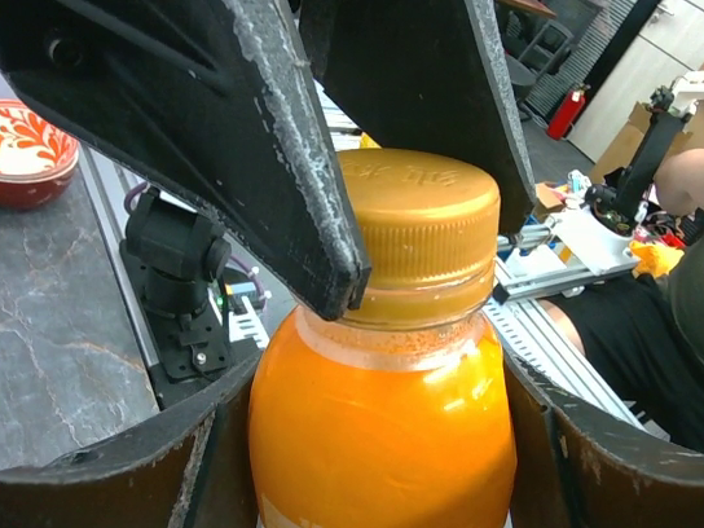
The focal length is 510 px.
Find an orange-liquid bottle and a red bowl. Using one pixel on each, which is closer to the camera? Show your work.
Orange-liquid bottle: pixel (382, 456), depth ≈ 9.1 cm
Red bowl: pixel (23, 158), depth ≈ 56.8 cm
Comparison: 9.1 < 56.8
Closer: orange-liquid bottle
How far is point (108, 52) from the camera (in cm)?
9.0
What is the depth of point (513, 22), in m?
3.502
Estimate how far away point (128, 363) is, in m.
0.490
